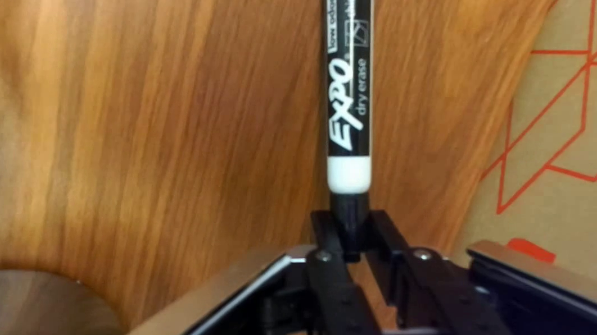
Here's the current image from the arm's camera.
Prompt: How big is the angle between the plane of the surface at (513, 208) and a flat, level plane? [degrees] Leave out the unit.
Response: 81

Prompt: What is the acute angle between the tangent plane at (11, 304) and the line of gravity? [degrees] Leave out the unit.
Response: 4

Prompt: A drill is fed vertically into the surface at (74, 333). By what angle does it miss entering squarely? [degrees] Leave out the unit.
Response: 86

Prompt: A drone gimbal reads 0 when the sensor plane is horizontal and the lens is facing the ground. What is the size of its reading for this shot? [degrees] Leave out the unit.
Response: 22

